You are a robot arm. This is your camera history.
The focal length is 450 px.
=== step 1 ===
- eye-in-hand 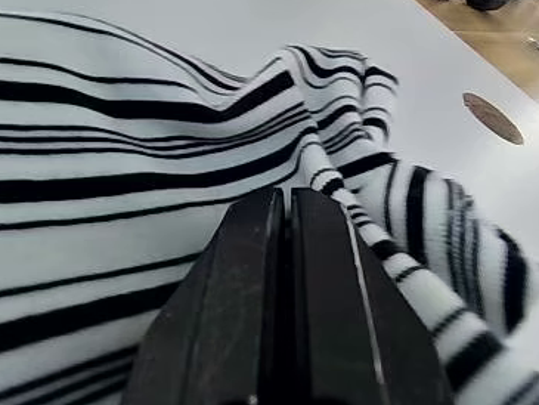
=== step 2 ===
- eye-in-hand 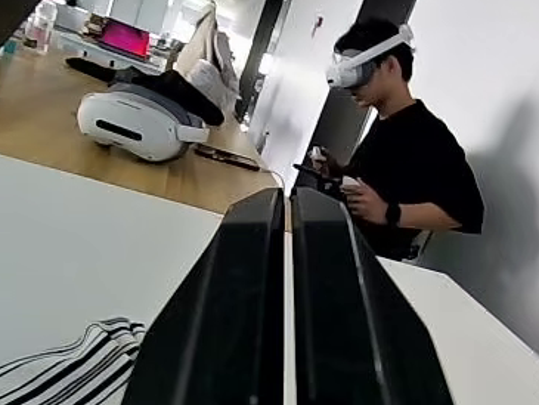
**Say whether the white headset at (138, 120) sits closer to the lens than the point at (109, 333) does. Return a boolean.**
false

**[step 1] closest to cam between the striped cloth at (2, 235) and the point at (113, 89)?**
striped cloth at (2, 235)

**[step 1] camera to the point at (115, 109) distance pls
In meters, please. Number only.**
0.124

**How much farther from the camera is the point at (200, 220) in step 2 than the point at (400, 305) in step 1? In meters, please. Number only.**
0.504

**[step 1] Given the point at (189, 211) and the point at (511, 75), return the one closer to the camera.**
point at (189, 211)

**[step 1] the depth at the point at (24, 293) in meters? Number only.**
0.090

